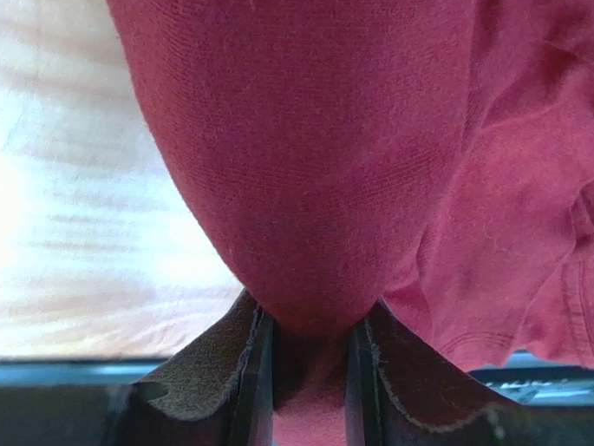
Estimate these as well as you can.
1. Out of the spot at pixel x=480, y=18 and the spot at pixel x=260, y=357, which one is the farther away?
the spot at pixel x=480, y=18
2. Of the spot at pixel x=109, y=286 and the spot at pixel x=400, y=33, which lies nearer to the camera?
the spot at pixel x=400, y=33
3. Guess how far the shirt at pixel x=314, y=154 is from the lens.
approx. 3.7 inches
4. Measure how far the spot at pixel x=400, y=33 and the shirt at pixel x=314, y=154 are from each other.
approx. 0.9 inches
5. Let me know the depth of the spot at pixel x=231, y=377.
approx. 3.4 inches
6. Where along the depth axis is the spot at pixel x=308, y=431, counting from the camera?
approx. 5.5 inches
